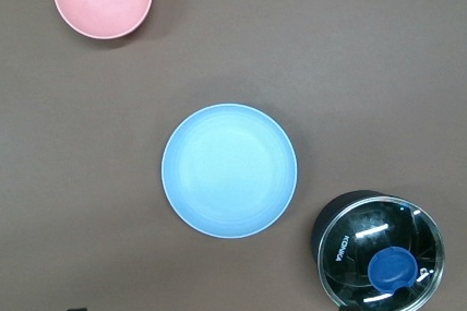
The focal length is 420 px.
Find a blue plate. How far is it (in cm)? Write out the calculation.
Location: (230, 171)
Endpoints: (160, 171), (297, 171)
Apparent size = 297 - 160 = 137 px
Actual size ≈ 20.1 cm
Depth = focal length · actual size / apparent size = 420 · 20.1 / 137 = 61.6 cm
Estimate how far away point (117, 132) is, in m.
0.637
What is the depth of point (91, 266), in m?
0.650
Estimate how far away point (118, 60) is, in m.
0.629
